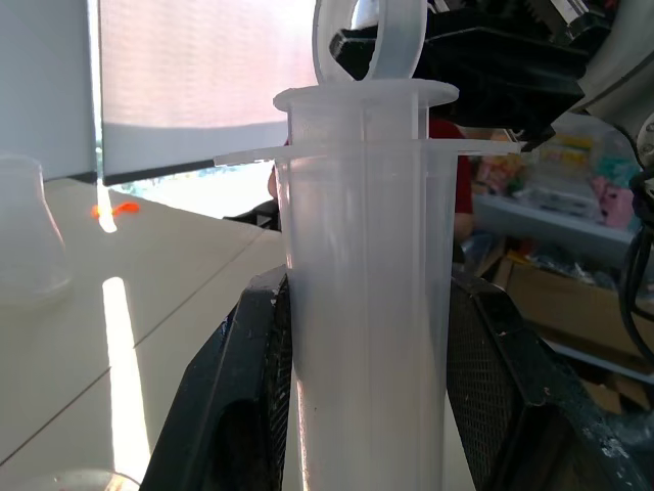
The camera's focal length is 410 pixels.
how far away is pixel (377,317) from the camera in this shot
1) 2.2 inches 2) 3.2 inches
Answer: 2
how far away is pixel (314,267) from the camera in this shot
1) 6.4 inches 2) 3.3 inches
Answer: 2
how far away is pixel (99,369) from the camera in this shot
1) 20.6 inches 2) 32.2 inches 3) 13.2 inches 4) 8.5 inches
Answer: 3
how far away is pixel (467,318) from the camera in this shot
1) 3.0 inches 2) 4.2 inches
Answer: 1
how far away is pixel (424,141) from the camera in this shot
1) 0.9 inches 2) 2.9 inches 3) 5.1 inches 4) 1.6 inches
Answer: 2
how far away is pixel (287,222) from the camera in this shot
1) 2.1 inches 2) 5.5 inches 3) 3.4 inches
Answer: 3
